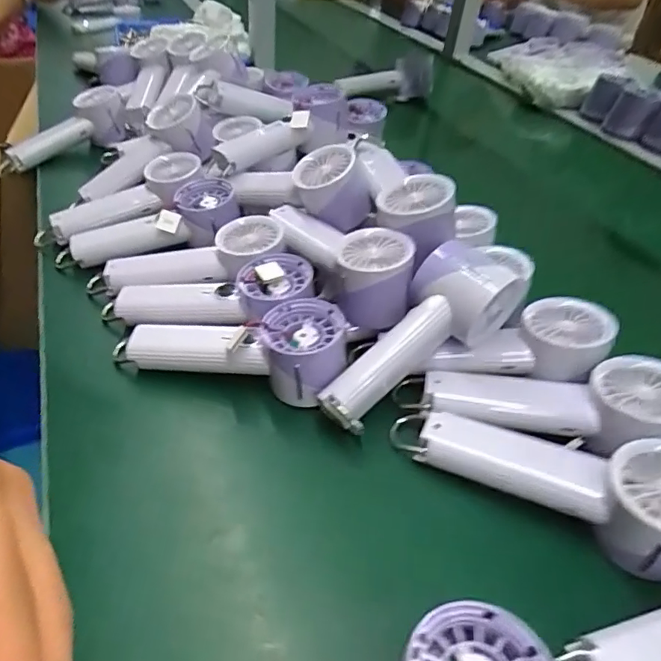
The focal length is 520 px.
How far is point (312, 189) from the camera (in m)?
0.510
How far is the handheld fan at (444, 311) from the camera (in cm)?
40.1
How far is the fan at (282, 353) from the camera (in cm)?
43.0
